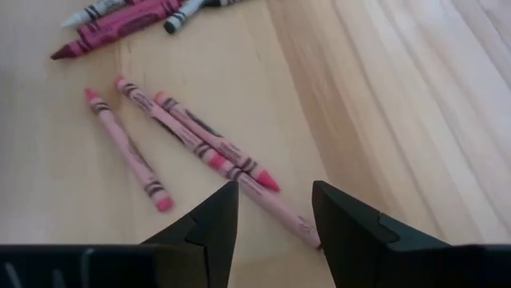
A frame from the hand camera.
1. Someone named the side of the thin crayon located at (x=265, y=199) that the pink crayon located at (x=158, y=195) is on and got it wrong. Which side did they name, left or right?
right
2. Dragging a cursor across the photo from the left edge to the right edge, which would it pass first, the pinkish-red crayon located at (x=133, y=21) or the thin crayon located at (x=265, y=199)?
the pinkish-red crayon
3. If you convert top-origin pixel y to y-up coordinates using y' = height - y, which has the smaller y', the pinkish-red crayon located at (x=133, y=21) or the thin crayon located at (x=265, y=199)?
the thin crayon
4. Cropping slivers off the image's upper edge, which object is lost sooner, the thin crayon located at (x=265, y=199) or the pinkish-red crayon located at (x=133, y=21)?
the pinkish-red crayon
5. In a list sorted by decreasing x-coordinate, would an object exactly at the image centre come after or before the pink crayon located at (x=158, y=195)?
before
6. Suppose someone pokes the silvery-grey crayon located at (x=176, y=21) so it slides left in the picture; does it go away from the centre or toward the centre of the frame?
away from the centre
